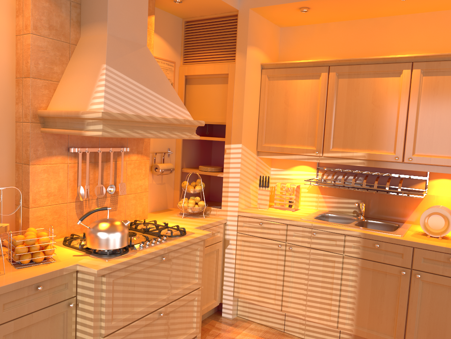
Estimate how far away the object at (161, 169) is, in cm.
337.9
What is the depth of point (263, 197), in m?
3.409
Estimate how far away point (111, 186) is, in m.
2.728
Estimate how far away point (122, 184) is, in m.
2.815
